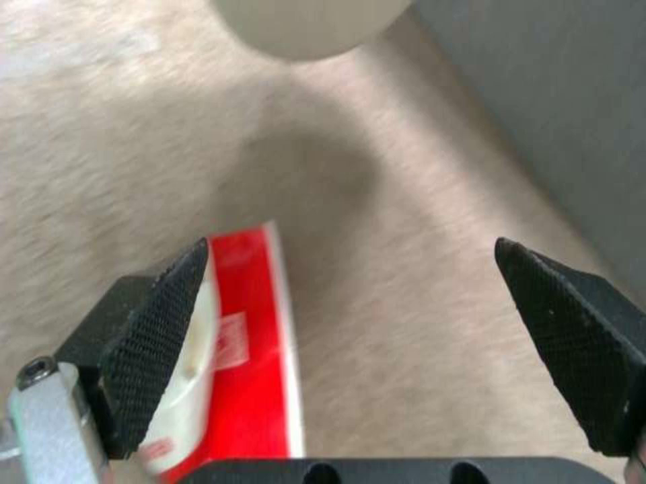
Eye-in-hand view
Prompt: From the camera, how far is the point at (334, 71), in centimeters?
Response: That's 47 cm.

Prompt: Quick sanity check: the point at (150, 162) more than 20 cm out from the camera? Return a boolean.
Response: True

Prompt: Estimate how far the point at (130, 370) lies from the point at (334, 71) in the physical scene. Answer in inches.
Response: Somewhere around 18 in.

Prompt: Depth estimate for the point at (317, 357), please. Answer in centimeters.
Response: About 26 cm from the camera.

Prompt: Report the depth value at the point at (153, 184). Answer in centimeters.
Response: Close to 31 cm.

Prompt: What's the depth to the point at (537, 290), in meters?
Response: 0.10 m from the camera.

